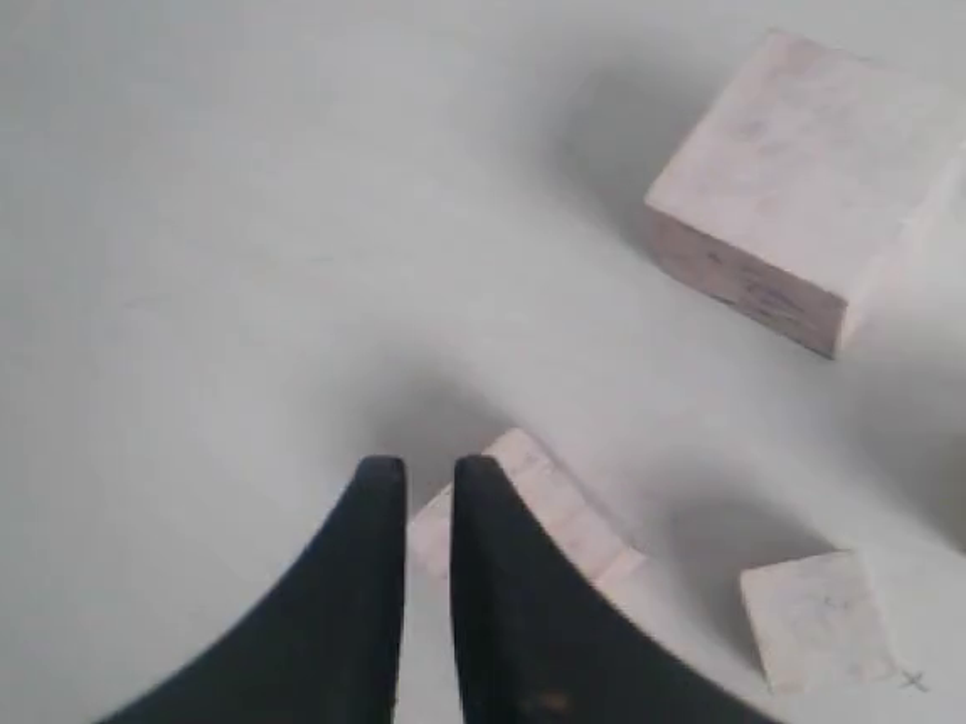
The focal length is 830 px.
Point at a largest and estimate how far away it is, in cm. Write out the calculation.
Position in the image: (806, 211)
Edges: (724, 302), (870, 61)
Apparent span = sqrt((870 - 724)^2 + (302 - 61)^2) = 282 px
Actual span: about 10.3 cm
Depth = focal length * actual span / apparent span = 830 * 10.3 / 282 = 30.3 cm
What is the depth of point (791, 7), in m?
0.38
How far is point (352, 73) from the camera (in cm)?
46.6
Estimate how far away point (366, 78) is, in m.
0.46
